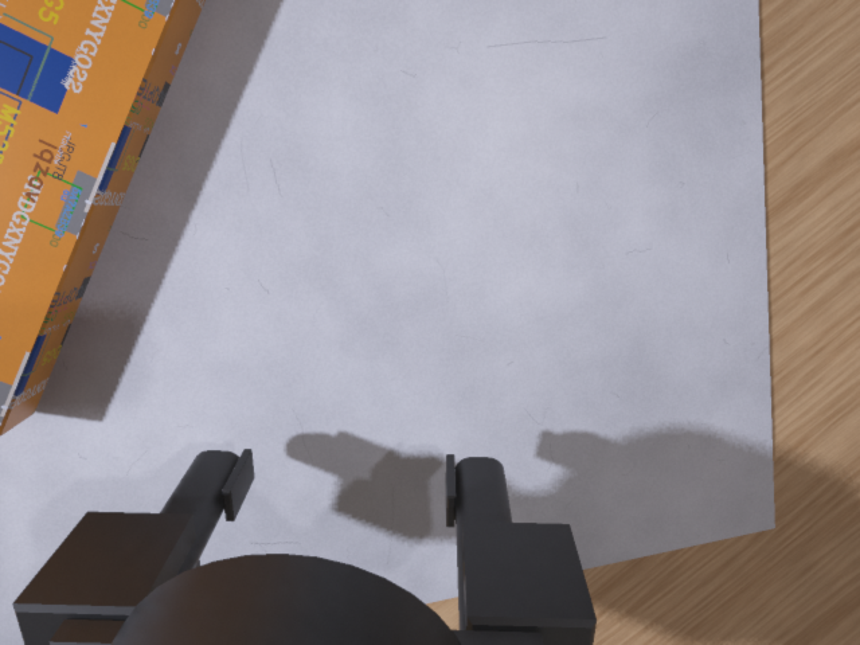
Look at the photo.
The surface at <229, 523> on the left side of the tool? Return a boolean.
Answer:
True
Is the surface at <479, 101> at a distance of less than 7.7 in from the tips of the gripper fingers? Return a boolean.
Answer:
True
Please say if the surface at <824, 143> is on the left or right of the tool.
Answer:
Right
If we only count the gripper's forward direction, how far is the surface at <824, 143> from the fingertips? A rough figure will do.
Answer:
0.07 m
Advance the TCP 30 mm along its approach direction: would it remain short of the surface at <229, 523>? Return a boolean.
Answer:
False
